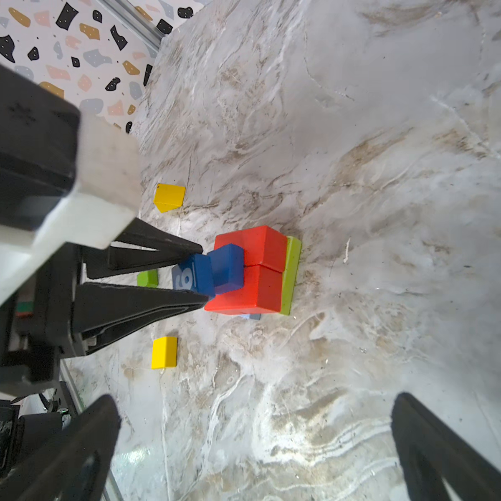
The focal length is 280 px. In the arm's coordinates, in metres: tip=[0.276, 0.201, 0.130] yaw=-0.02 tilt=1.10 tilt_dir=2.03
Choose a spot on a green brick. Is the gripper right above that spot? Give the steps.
Green brick: at (293, 244)
Where the gripper would land: (378, 399)
Offset right in the image: about -0.043 m
Offset up in the image: about 0.108 m
Image right, in the arm's axes = (cos(yaw), sin(yaw)) = (cos(-0.02), sin(-0.02)) = (1.000, -0.020)
Image up, in the arm's axes = (-sin(yaw), cos(yaw)) = (0.020, 1.000)
Move = offset right * image right + offset up * image up = -0.043 * (1.000, -0.020) + 0.108 * (0.020, 1.000) = (-0.041, 0.109) m
New position = tip + move = (0.276, 0.201) + (-0.041, 0.109) = (0.235, 0.310) m
Length of the move = sqrt((-0.041)^2 + 0.109^2) = 0.116 m
Lined up (within 0.02 m)? 0.116 >= 0.02, so no
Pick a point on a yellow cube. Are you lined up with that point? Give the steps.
Yellow cube: at (165, 345)
Where the gripper would land: (378, 399)
Offset right in the image: about -0.219 m
Offset up in the image: about 0.050 m
Image right, in the arm's axes = (cos(yaw), sin(yaw)) = (cos(-0.02), sin(-0.02)) = (1.000, -0.020)
Image up, in the arm's axes = (-sin(yaw), cos(yaw)) = (0.020, 1.000)
Move = offset right * image right + offset up * image up = -0.219 * (1.000, -0.020) + 0.050 * (0.020, 1.000) = (-0.218, 0.054) m
New position = tip + move = (0.276, 0.201) + (-0.218, 0.054) = (0.058, 0.255) m
Length of the move = sqrt((-0.218)^2 + 0.054^2) = 0.225 m
Lined up (within 0.02 m)? 0.225 >= 0.02, so no
